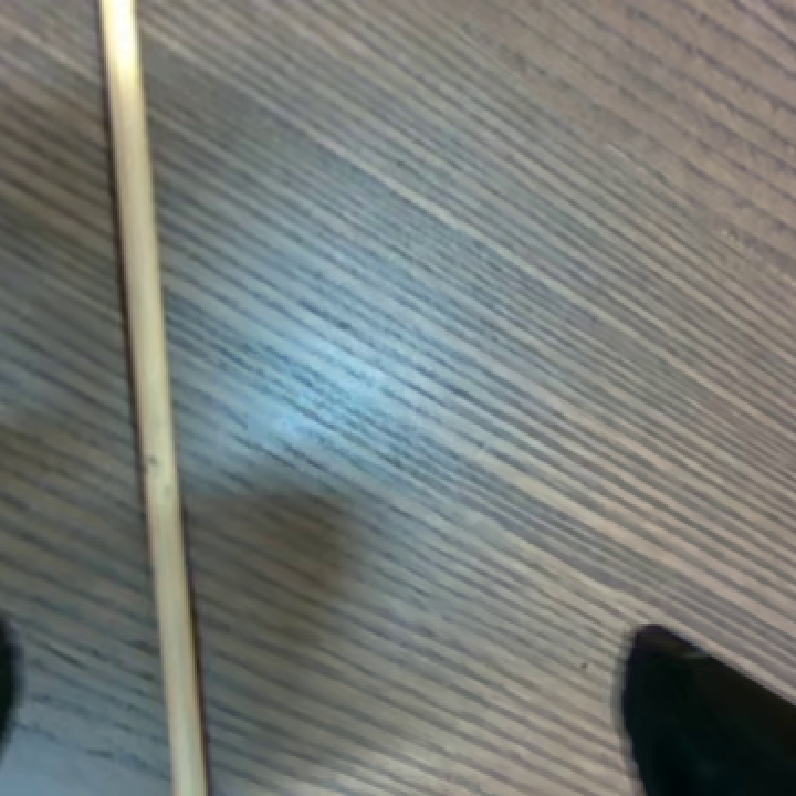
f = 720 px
jaw alignment to the thin wooden chopstick (cm; count right and down as positive) = -3.5, -4.5
axial distance tip to the thin wooden chopstick (cm) = 7.4
